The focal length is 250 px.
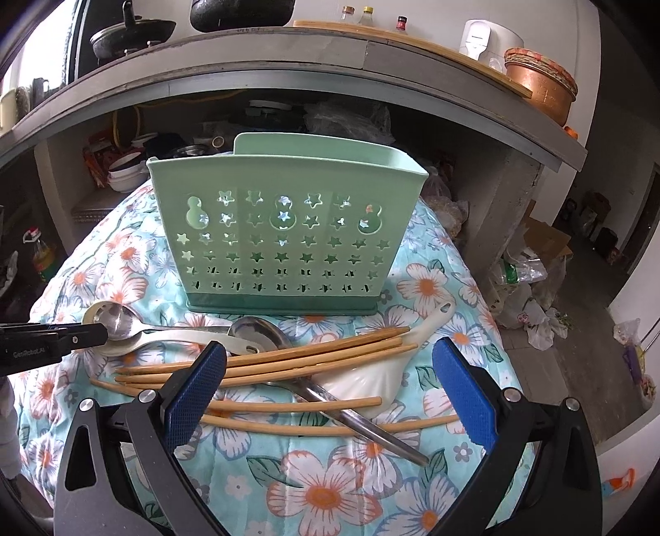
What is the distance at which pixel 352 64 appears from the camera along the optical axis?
0.30m

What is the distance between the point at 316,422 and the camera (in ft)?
0.51

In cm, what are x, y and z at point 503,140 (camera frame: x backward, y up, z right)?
(-39.8, 28.8, 38.6)

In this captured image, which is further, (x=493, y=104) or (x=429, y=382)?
(x=493, y=104)

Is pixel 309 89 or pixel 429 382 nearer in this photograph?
pixel 429 382

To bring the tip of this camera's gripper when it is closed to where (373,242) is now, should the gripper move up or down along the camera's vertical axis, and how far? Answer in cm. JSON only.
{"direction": "up", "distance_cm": 5.9}

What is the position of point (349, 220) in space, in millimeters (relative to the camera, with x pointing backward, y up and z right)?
(-172, 36, 15)

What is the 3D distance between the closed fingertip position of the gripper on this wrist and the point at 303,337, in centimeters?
7.9

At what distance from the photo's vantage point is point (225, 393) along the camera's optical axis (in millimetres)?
158

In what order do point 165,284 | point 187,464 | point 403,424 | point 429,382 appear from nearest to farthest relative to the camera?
point 187,464, point 403,424, point 429,382, point 165,284

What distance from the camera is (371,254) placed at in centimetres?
19.6

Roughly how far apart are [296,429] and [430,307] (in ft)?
0.58

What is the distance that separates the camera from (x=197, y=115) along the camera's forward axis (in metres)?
0.80

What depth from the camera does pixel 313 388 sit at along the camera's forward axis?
6.72 inches

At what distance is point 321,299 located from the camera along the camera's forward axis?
0.22 m

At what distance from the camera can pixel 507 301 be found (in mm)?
821

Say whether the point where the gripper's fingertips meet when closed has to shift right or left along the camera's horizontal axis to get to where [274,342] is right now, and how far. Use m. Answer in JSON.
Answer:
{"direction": "left", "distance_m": 0.041}

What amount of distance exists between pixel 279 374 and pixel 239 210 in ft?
0.38

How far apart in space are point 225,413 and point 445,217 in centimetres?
61.7

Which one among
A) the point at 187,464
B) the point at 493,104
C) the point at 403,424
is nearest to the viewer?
the point at 187,464

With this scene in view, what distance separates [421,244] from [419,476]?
0.27 meters

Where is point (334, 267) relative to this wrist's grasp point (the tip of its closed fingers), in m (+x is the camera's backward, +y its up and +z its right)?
(-0.073, 0.040, 0.005)

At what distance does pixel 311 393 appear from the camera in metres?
0.17

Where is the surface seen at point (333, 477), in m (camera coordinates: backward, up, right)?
(-0.127, -0.135, 0.004)

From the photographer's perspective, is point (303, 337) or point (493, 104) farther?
point (493, 104)

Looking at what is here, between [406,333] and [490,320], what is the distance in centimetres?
12.0

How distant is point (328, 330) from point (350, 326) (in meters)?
0.02
